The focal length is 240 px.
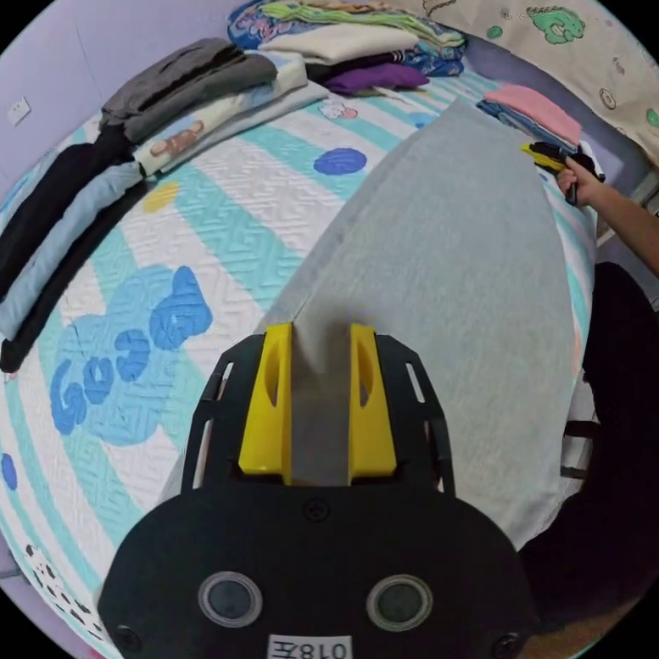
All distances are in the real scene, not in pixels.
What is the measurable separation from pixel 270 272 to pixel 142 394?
192 millimetres

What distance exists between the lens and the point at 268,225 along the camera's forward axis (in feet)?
0.89

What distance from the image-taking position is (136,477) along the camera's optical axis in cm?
16.6

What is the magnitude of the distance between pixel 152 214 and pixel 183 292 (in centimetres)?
17.2

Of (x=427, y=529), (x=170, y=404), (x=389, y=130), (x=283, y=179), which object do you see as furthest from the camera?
(x=389, y=130)

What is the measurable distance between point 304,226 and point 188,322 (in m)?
0.17

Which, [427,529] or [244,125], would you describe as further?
[244,125]

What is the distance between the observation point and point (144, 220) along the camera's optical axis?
0.880 ft

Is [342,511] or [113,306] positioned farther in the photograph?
[113,306]

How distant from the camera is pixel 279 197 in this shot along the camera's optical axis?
0.949ft

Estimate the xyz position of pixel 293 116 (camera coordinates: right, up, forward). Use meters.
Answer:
(-0.073, 0.445, 0.375)

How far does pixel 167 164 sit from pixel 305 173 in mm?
242

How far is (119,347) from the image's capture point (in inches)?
8.30

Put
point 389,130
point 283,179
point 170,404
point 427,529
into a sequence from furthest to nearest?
point 389,130 → point 283,179 → point 170,404 → point 427,529

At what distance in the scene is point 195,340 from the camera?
218mm

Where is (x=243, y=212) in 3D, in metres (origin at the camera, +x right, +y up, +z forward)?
(-0.111, 0.153, 0.276)

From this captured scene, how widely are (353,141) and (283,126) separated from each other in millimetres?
145

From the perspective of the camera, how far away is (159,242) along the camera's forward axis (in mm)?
256

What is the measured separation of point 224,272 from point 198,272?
3.2cm

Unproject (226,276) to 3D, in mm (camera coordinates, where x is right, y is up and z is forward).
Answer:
(-113, 59, 243)

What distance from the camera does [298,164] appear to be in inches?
12.49

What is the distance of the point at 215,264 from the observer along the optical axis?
0.25 meters

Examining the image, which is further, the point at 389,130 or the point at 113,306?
the point at 389,130
